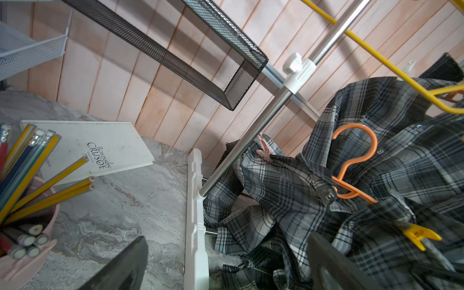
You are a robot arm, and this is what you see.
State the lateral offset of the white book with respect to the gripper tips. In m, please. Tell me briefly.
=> Something like 0.290 m to the left.
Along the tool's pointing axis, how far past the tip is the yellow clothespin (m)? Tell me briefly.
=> Looks like 0.082 m.
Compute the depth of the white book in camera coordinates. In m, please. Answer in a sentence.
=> The camera is 0.406 m from the white book.
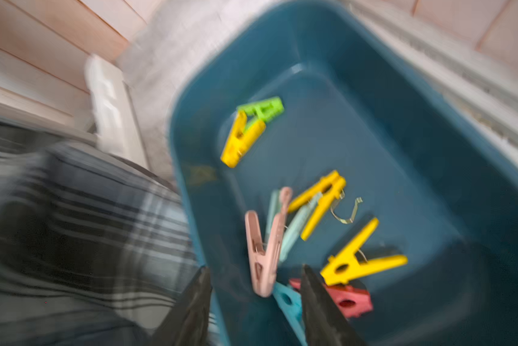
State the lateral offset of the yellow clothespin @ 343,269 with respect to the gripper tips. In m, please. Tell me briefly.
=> Something like 0.068 m to the right.
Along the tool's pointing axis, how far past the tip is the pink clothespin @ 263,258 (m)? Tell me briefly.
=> Looks like 0.057 m.
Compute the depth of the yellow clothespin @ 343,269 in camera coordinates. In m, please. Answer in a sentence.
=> The camera is 0.160 m from the yellow clothespin @ 343,269.
